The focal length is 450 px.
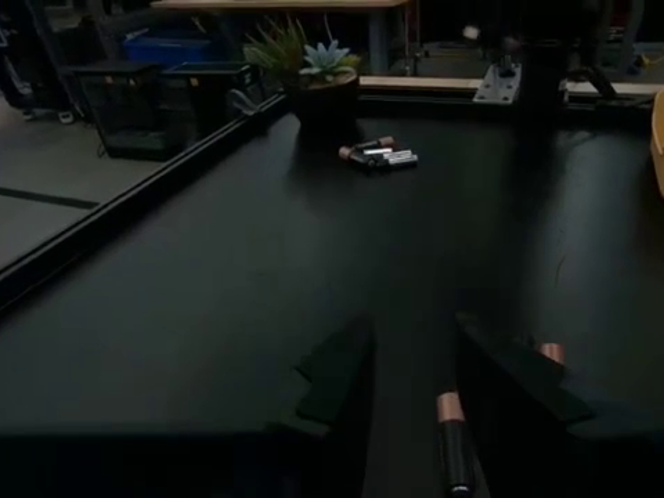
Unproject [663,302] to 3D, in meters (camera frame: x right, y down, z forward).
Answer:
(0.217, 0.035, 0.274)

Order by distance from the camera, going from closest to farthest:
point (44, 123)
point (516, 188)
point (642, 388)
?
point (642, 388), point (516, 188), point (44, 123)

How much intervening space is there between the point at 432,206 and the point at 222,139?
29.5cm

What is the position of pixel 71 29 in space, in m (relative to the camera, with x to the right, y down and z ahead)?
(-1.754, -1.481, 3.171)

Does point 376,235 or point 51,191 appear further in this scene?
point 51,191

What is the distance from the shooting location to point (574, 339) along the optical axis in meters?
0.259

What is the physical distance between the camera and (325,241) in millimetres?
380

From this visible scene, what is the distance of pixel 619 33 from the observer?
2.812 meters

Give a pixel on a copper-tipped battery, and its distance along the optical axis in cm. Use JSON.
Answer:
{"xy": [450, 432], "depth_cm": 21.6}

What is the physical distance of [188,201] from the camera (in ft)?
1.541

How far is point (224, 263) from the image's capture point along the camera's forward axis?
1.219 ft

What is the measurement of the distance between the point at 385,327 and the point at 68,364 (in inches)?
8.10

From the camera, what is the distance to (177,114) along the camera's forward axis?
100.45 inches

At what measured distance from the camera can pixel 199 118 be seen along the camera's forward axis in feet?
7.875

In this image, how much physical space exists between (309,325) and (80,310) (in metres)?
0.175

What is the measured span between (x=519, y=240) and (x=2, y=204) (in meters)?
2.811

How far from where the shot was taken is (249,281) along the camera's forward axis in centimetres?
34.8

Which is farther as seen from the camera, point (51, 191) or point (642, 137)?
point (51, 191)
